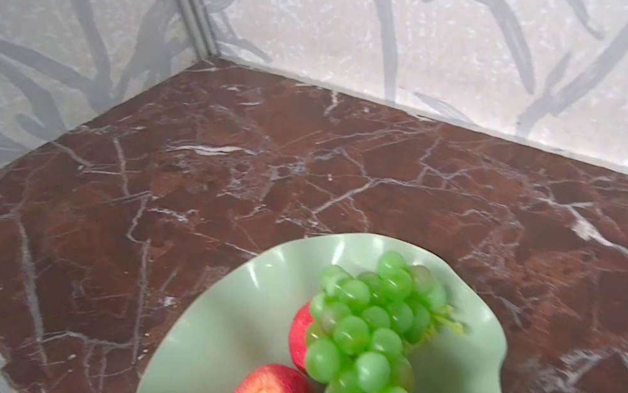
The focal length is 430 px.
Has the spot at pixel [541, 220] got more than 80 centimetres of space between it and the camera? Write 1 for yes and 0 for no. 0
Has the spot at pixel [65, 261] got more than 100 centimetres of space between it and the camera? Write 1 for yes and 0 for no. 0
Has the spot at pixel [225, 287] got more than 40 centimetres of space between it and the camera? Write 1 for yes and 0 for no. 0
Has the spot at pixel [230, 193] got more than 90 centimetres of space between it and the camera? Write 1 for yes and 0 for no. 0
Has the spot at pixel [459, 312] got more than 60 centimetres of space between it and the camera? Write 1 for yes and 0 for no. 0
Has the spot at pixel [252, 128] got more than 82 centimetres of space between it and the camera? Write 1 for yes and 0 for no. 0
